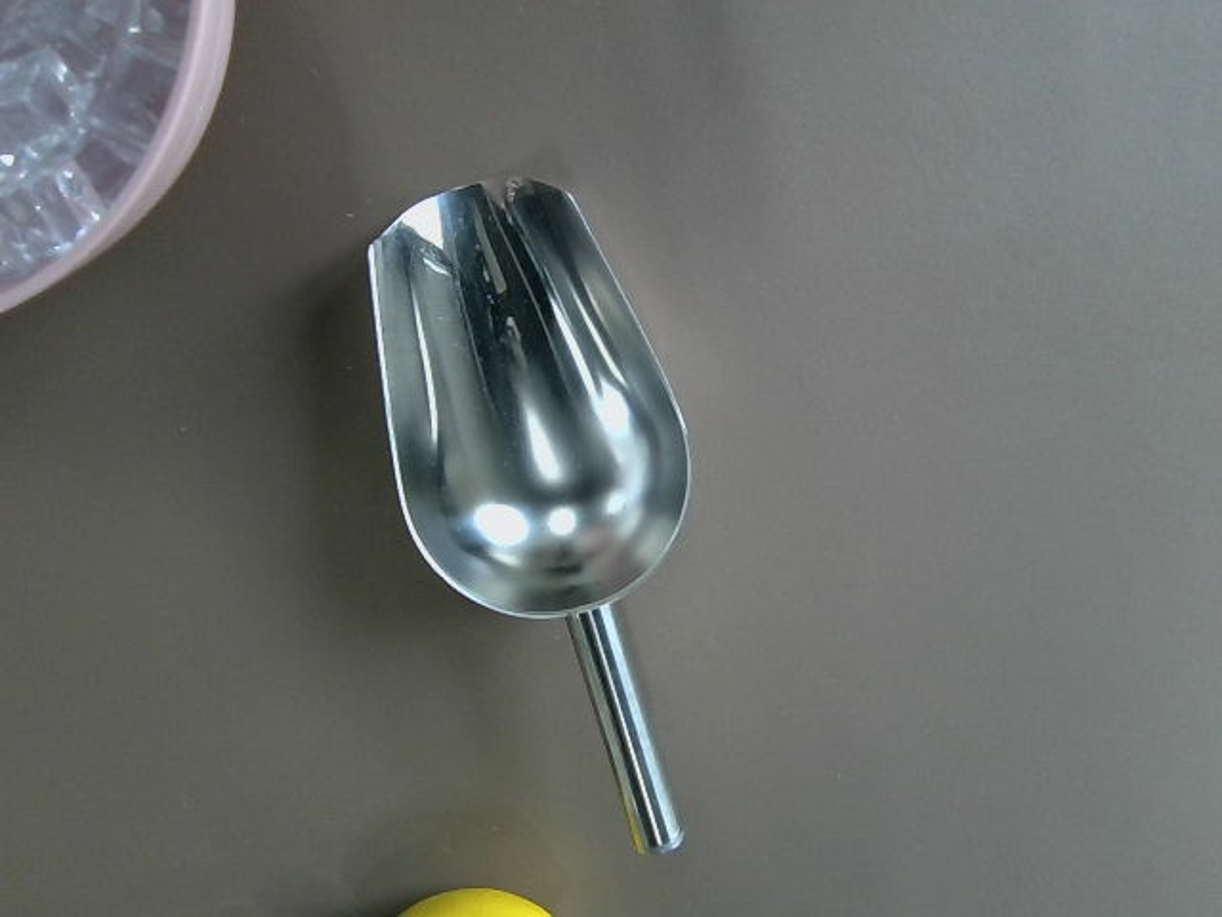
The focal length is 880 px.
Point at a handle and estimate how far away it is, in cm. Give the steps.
Location: (596, 635)
Opposite edges: (588, 611), (663, 852)
Size in the image = sqrt((663 - 588)**2 + (852 - 611)**2) = 252 px
Real size ~ 9.1 cm
Depth = focal length * real size / size in the image = 880 * 9.1 / 252 = 31.8 cm
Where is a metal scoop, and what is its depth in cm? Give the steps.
Location: (541, 438)
Opposite edges: (414, 540), (684, 501)
Size in the image = sqrt((684 - 414)**2 + (540 - 501)**2) = 273 px
Real size ~ 9.1 cm
Depth = focal length * real size / size in the image = 880 * 9.1 / 273 = 29.3 cm
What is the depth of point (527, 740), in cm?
36.3
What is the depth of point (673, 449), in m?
0.295
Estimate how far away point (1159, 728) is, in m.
0.382
